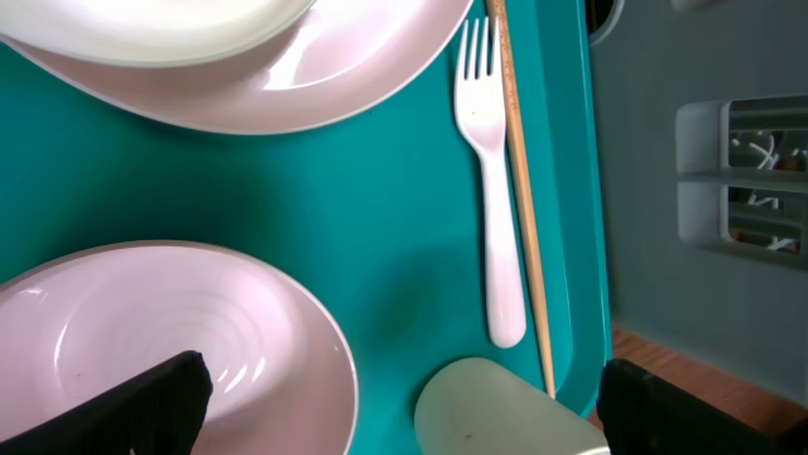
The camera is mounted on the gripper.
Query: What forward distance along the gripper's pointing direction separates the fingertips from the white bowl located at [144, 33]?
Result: Roughly 7.9 cm.
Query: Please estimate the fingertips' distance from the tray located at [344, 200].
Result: Roughly 9.9 cm.
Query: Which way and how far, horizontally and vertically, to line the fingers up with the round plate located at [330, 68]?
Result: Left 2.8 cm, up 5.8 cm.
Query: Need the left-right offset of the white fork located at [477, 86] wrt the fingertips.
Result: Right 3.3 cm.
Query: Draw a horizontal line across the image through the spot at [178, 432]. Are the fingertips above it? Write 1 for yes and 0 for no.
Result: 1.
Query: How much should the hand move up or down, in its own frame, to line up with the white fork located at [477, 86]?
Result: Up 4.9 cm.
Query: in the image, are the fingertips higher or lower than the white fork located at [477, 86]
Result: Lower.
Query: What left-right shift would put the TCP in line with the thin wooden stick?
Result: Right 8.1 cm.
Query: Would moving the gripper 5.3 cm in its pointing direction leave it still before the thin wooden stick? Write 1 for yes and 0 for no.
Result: 1
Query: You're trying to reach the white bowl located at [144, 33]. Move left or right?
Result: Left.
